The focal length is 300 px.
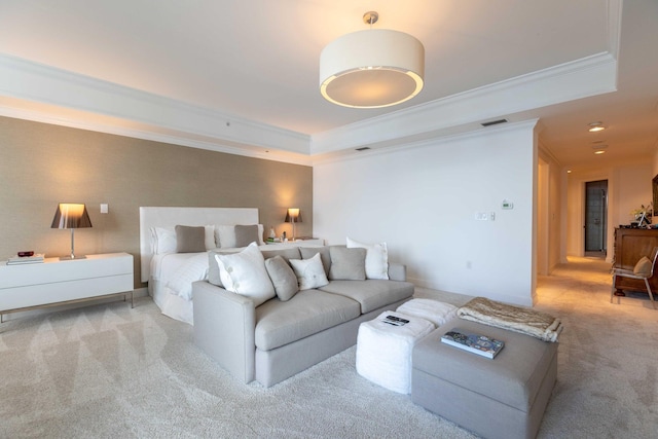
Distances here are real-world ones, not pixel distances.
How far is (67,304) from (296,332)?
3386mm

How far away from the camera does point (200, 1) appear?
2.25 meters

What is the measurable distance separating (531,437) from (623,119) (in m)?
4.29

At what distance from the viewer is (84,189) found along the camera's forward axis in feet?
12.9

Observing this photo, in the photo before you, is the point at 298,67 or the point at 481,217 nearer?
the point at 298,67

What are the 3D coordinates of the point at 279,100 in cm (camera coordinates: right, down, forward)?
(-68, -164, 412)

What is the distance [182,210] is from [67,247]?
4.77ft

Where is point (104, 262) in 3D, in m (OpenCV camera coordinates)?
(-2.70, 0.52, 3.61)

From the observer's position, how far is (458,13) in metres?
2.37

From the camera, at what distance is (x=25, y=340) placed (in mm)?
2828

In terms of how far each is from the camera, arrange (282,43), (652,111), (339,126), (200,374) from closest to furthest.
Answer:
(200,374) < (282,43) < (652,111) < (339,126)

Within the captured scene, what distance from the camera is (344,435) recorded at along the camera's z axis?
64.9 inches

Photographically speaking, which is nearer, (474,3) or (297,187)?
(474,3)

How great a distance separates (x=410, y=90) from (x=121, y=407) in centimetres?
292

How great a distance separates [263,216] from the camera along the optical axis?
586cm

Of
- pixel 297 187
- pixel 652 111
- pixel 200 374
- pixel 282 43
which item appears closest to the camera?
pixel 200 374

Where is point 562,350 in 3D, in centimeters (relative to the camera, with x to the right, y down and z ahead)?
(208, 116, 267)

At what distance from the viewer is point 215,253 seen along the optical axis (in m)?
2.63

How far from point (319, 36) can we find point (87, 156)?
343 centimetres

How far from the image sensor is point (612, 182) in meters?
7.21

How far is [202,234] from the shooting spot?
4.39m

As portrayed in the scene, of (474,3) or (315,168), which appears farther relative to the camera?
(315,168)

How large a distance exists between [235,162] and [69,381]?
13.0ft
